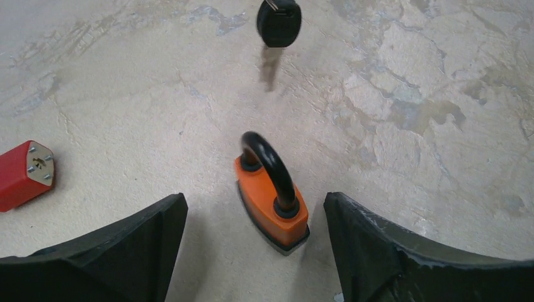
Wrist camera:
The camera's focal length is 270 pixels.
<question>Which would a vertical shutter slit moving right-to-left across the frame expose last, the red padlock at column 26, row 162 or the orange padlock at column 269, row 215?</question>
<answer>the red padlock</answer>
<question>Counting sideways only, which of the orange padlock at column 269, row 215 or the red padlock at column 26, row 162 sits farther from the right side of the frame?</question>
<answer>the red padlock</answer>
